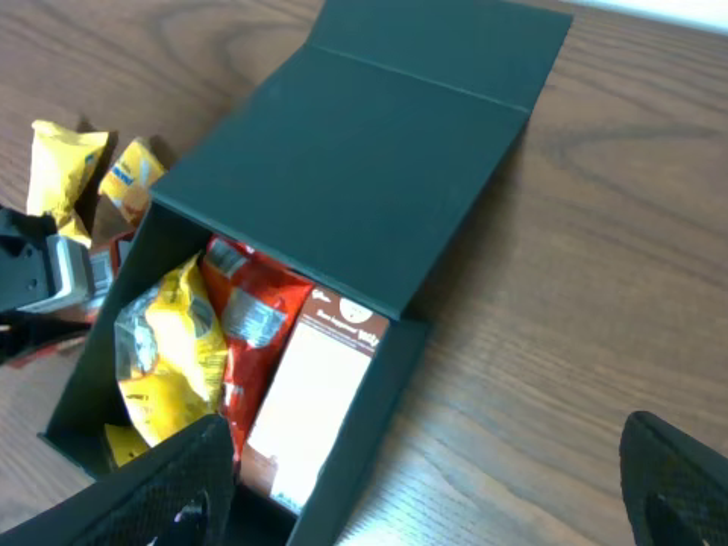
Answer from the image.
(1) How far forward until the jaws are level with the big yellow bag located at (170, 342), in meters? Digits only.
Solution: 0.195
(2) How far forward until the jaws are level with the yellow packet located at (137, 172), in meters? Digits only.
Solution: 0.336
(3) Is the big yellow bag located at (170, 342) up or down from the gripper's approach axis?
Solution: down
